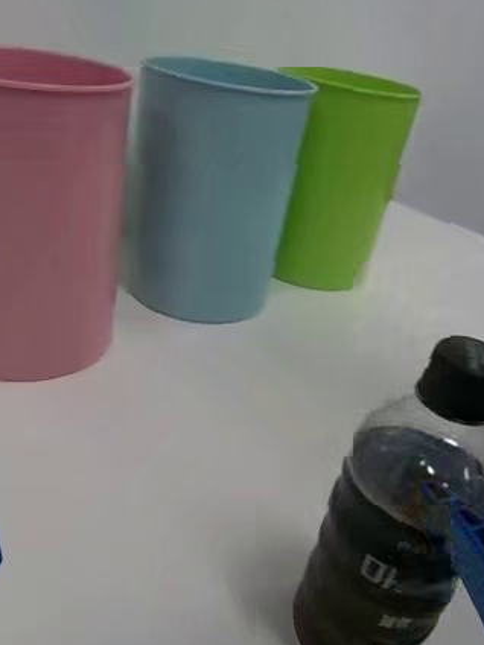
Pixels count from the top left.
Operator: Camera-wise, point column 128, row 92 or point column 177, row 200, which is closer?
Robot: point column 128, row 92
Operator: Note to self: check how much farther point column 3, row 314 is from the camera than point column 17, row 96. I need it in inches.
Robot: 3.0
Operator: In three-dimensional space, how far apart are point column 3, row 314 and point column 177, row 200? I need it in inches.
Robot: 7.5
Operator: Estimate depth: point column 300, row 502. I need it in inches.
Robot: 15.6
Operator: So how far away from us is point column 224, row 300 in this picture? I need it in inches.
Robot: 23.5
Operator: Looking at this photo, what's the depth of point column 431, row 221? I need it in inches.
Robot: 41.1
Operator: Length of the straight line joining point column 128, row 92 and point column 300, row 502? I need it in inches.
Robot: 12.1
